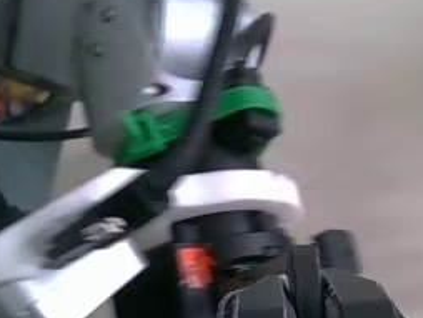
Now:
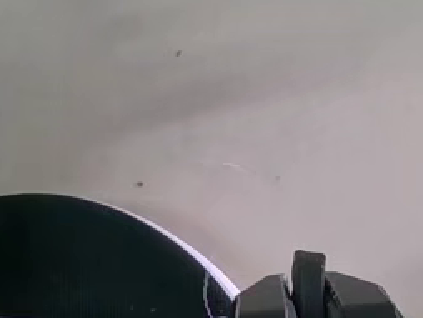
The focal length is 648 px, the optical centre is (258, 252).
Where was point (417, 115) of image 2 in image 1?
out of view
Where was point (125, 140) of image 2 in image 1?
out of view
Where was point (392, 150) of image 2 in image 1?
out of view
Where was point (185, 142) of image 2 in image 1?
out of view
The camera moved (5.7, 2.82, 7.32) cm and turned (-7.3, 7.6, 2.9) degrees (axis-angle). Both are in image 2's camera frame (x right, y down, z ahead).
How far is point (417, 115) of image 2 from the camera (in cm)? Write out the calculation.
Same point in image 1: out of view, so can't triangulate
Depth by eye ≈ 18.6 cm
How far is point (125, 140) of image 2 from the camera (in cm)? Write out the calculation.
Same point in image 1: out of view, so can't triangulate
Depth by eye ≈ 19.8 cm
